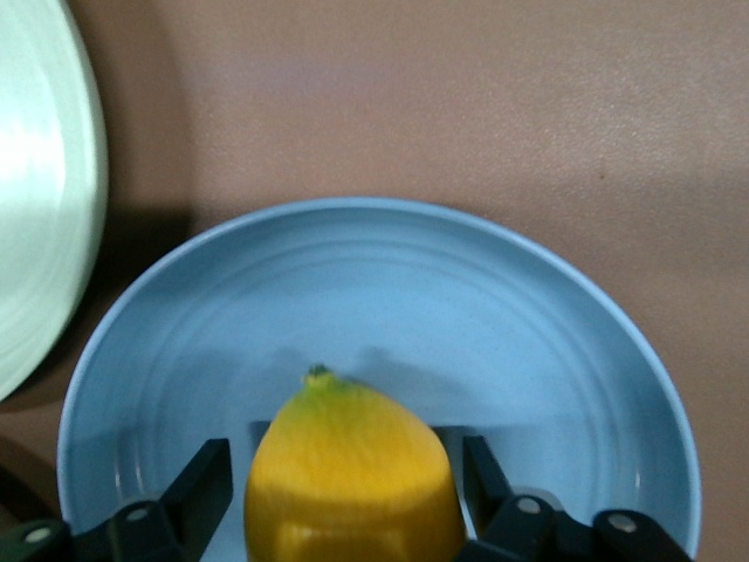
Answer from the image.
Input: Should the gripper go up or down in the onboard camera view so it's aimed squarely at the mint-green plate located at (53, 146)?
Output: up
Input: Does the end effector have to travel left to line up with the blue plate located at (425, 301)? Yes or no?
Output: No
Input: What lateral offset separates the mint-green plate located at (53, 146) from the gripper's fingertips in m? Number only. Positive means right.
Output: -0.092
Input: If I want the jaws centered on the blue plate located at (425, 301) vertically in the wrist view, how far up or down do I go in m? Number only. Use signs: + is down.
Output: -0.056
